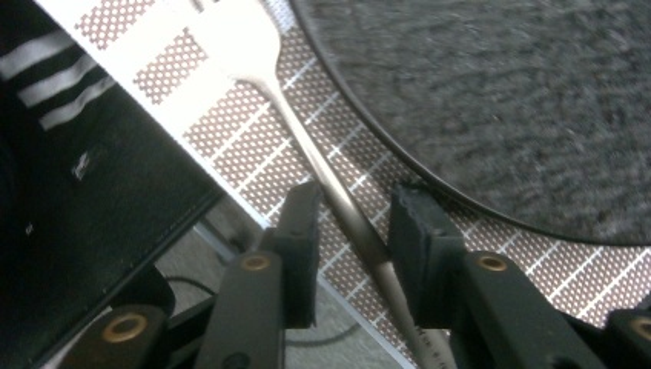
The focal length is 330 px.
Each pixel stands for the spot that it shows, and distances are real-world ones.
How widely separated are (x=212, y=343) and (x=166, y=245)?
23.5cm

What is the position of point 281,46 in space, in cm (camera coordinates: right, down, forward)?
(-1.4, -4.3, 10.5)

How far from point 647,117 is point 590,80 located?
0.020 metres

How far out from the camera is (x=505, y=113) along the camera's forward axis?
9.3cm

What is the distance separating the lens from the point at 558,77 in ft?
0.313

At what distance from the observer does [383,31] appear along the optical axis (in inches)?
3.38

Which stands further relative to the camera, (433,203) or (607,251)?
(607,251)

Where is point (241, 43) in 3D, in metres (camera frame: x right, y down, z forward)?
(-0.026, -0.044, 0.104)

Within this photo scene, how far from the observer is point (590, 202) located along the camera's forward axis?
0.093 metres

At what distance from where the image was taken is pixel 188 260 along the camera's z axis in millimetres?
658

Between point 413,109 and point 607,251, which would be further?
point 607,251

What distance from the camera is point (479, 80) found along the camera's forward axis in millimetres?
92

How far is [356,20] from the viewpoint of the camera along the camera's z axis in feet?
0.274

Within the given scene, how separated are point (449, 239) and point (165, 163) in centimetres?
23.3

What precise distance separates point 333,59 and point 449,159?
0.039 m

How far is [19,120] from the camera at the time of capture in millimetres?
200

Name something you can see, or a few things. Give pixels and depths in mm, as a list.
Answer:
- fork (307,145): 107 mm

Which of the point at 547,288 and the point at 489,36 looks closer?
the point at 489,36
